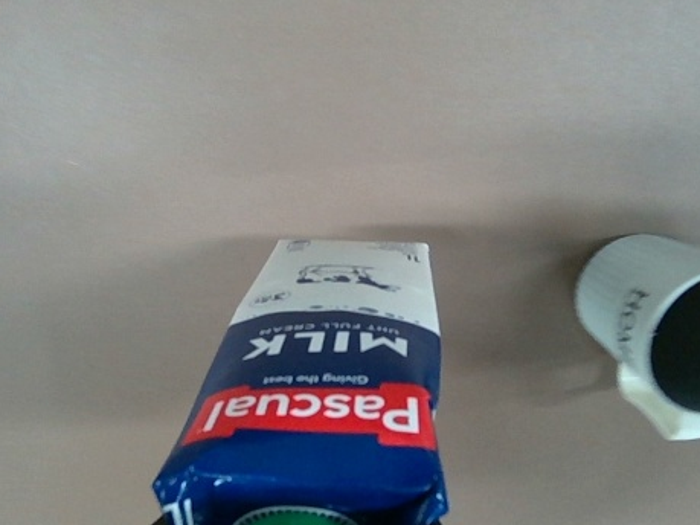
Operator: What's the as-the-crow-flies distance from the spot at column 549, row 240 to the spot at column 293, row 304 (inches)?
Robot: About 9.3 inches, straight-line.
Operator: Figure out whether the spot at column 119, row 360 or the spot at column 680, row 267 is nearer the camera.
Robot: The spot at column 680, row 267 sits closer.
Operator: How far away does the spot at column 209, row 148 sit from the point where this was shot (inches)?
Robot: 14.4 inches from the camera.
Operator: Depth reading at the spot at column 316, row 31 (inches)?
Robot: 13.8 inches, roughly.
